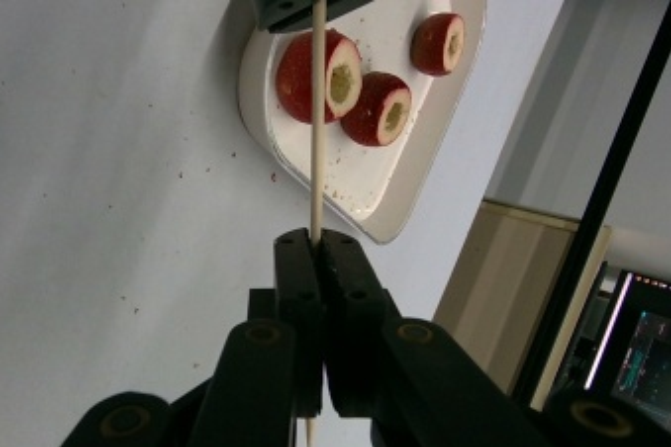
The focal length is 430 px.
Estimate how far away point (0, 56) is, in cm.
8.8
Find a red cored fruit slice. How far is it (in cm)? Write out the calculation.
Location: (375, 123)
Edges: (362, 142), (396, 78)
Apparent size = sqrt((396 - 362)^2 + (142 - 78)^2) = 72 px
True size ≈ 2.9 cm
Distance = focal length * true size / apparent size = 430 * 2.9 / 72 = 17.3 cm
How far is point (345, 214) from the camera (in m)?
0.184
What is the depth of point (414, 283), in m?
0.351
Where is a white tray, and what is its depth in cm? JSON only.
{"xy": [375, 177], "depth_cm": 23.1}
